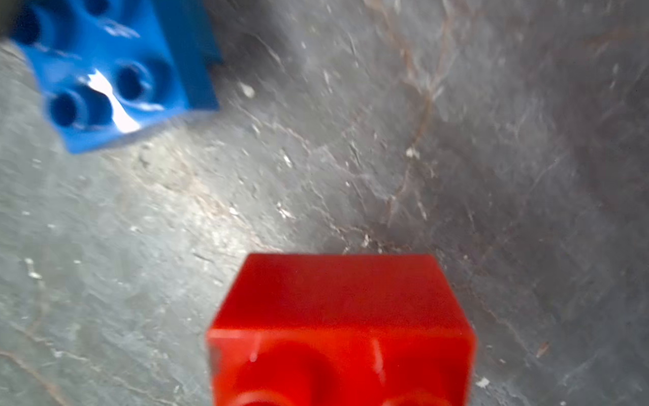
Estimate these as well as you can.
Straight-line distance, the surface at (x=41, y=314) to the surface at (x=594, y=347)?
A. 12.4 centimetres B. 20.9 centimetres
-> B.
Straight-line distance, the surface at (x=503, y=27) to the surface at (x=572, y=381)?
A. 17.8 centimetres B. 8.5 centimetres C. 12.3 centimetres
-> C.
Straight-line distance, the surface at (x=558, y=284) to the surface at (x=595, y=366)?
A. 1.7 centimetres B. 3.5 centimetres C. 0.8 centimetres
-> B.
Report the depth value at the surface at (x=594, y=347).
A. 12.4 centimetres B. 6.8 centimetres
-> A.
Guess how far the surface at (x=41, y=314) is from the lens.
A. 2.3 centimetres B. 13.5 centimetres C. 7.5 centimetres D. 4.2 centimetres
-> B.
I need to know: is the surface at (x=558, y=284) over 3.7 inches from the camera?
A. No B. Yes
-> B.
